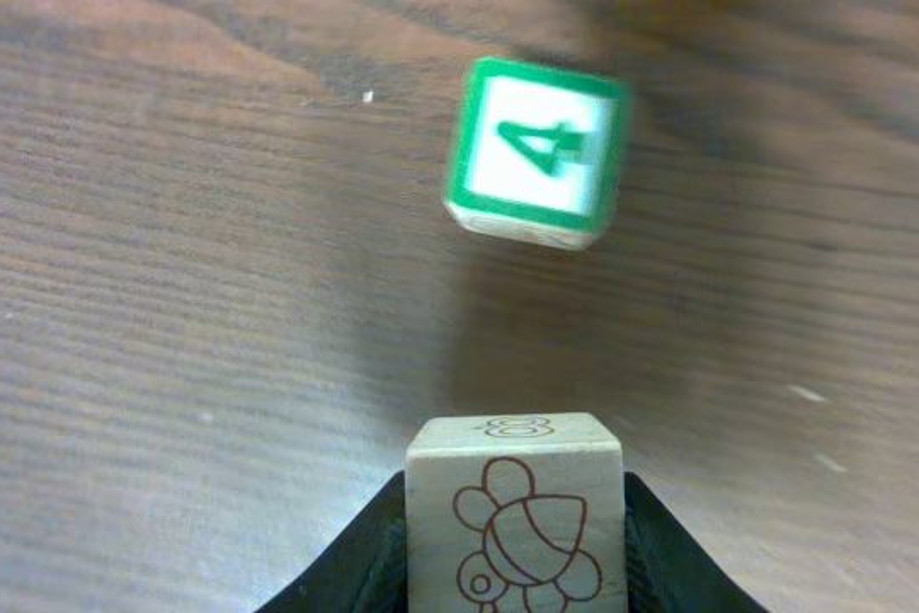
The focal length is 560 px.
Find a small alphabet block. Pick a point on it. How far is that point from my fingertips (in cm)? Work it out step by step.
Where the fingertips would meet: at (509, 503), depth ≈ 9.5 cm
Small alphabet block: at (513, 477), depth ≈ 7.9 cm
Forward = object depth - fingertip depth = 7.9 - 9.5 = -1.6 cm
Right of the fingertips ≈ 0.1 cm
Down from the fingertips ≈ -0.9 cm
Total distance = √(forward² + right² + down²) = √((-1.6)² + 0.1² + (-0.9)²) = 1.8 cm
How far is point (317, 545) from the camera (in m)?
0.134
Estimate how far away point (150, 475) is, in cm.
13.5
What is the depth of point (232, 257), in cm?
13.5
